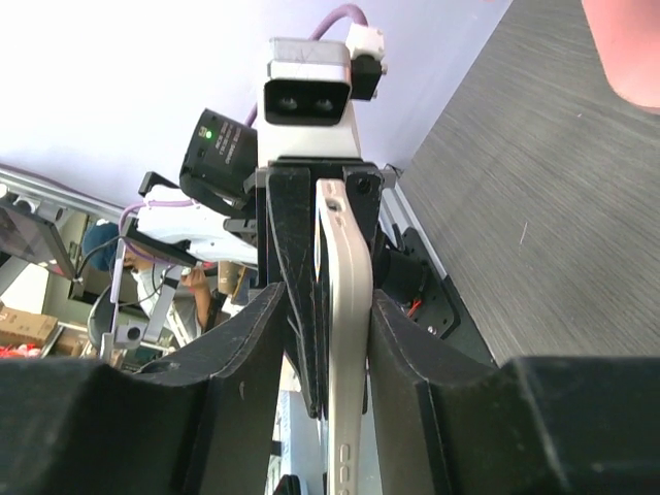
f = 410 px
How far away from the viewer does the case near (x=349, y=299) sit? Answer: 11.5 cm
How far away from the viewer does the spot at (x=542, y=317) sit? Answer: 35.1 cm
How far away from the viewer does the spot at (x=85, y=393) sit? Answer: 3.4 cm
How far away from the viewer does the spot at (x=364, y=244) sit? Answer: 12.2 cm
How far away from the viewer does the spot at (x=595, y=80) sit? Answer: 38.4 cm
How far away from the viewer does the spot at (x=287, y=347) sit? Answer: 22.9 cm
